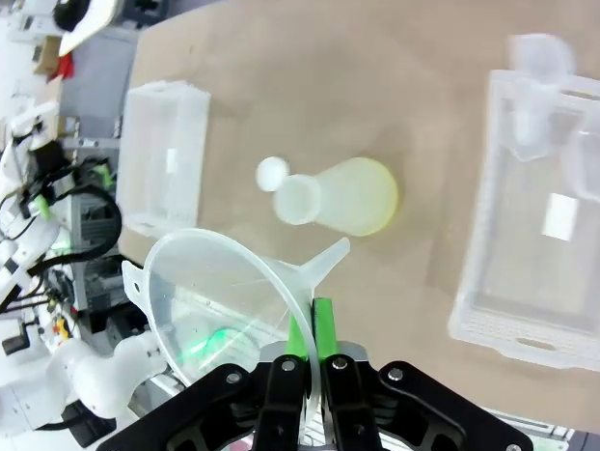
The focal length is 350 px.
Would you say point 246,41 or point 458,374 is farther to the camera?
point 246,41

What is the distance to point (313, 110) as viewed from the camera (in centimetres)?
50.4

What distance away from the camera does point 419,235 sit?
1.428 ft

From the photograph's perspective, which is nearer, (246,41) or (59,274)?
(246,41)

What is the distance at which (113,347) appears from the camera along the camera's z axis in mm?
2068

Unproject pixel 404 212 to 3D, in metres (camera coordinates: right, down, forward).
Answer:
(0.136, -0.017, 0.443)

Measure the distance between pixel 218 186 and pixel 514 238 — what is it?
0.49 metres

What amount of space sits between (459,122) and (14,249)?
0.76 meters

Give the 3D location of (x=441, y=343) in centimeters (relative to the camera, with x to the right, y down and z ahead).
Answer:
(19.0, 15.8, 42.6)

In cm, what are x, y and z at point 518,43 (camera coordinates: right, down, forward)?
(27.1, -22.6, 33.3)

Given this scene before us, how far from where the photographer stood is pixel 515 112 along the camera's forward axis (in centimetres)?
35.1

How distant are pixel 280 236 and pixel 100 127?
286.5 centimetres

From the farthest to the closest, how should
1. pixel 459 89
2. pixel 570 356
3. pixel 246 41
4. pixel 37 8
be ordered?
1. pixel 37 8
2. pixel 246 41
3. pixel 459 89
4. pixel 570 356

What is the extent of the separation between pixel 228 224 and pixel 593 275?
57.7cm

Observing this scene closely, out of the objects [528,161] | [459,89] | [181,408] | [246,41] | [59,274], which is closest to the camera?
[181,408]

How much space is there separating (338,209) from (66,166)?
0.39 meters

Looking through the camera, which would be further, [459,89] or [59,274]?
[59,274]

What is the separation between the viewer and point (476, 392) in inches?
15.76

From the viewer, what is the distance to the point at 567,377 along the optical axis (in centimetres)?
32.8

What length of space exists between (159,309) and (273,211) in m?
0.39

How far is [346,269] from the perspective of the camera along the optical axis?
0.50 meters

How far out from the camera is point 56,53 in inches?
115.33

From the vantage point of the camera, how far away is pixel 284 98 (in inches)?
20.85
